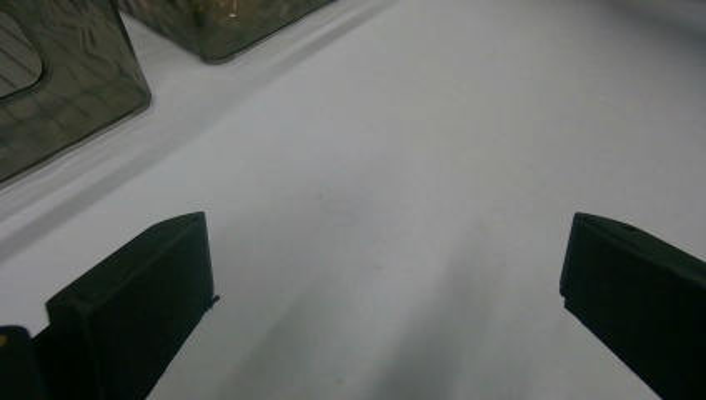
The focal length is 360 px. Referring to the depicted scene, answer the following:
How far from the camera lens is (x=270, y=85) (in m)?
0.20

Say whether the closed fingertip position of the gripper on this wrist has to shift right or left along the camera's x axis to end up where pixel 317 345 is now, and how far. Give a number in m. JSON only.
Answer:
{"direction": "left", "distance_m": 0.022}

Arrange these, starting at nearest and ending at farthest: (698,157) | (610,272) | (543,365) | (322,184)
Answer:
1. (610,272)
2. (543,365)
3. (322,184)
4. (698,157)

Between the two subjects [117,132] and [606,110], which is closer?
[117,132]

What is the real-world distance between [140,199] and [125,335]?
0.330ft

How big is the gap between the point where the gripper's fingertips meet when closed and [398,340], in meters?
0.04

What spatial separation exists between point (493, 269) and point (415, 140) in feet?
0.24

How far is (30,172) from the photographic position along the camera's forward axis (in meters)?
0.15

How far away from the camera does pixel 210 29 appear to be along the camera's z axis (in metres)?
0.18

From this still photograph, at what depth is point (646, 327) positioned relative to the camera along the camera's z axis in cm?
6.3

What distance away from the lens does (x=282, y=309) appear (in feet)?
0.41

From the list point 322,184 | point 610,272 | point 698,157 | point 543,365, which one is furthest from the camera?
point 698,157

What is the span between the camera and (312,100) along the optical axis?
0.19 m

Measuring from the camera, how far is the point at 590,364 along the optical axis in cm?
12.6

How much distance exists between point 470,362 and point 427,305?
23 mm

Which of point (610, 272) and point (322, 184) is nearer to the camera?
point (610, 272)

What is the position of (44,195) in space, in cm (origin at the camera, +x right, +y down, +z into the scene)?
(-12.3, -0.2, 14.2)

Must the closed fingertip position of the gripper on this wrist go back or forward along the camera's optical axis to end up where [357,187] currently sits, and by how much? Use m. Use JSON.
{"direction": "forward", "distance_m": 0.047}

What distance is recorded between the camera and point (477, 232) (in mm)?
154

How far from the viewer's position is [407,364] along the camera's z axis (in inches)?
4.72

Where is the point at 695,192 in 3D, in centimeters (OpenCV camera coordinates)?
(17.3, -0.4, 18.2)

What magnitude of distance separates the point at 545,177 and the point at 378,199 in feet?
0.28

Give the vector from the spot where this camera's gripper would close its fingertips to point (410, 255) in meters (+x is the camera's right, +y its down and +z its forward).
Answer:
(0.013, 0.015, 0.031)

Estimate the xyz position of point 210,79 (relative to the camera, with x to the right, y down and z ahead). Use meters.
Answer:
(-0.076, -0.065, 0.193)

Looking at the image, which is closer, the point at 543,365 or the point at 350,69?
the point at 543,365

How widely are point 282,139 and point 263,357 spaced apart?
9.9cm

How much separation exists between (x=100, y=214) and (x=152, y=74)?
89 mm
